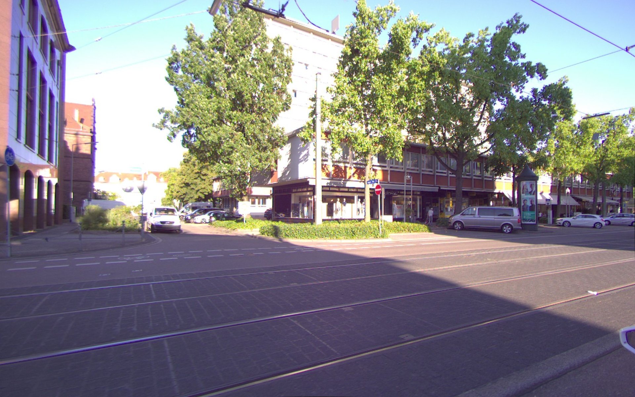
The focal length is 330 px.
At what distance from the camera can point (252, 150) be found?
26617mm

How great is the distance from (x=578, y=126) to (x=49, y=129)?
5606 centimetres

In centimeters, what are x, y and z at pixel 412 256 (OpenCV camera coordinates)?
(343, 198, 1204)

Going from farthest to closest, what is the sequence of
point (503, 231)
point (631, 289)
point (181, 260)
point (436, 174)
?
point (436, 174) > point (503, 231) > point (181, 260) > point (631, 289)

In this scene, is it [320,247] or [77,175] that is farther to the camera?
[77,175]

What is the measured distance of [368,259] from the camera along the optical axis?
1140cm

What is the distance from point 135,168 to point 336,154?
13.5 meters

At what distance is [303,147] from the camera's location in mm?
27010

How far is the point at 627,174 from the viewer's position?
149ft

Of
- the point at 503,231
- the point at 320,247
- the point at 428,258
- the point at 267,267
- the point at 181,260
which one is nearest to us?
the point at 267,267

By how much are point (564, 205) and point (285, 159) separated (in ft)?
166

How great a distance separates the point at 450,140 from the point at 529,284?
2403cm

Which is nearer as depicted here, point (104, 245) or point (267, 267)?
point (267, 267)

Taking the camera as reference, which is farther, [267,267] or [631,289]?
[267,267]

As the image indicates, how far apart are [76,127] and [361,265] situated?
240ft

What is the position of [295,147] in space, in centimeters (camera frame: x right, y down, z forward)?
(-209, -450, 2826)

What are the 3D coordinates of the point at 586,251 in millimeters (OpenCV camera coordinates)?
(10230, 1865, 12478)

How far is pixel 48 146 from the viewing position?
26.7m

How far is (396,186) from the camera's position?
106 feet

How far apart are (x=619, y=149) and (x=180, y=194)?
3153 inches

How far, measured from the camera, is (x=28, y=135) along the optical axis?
67.1 ft

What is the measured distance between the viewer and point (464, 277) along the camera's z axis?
762 cm

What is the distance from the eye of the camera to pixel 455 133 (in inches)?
1034
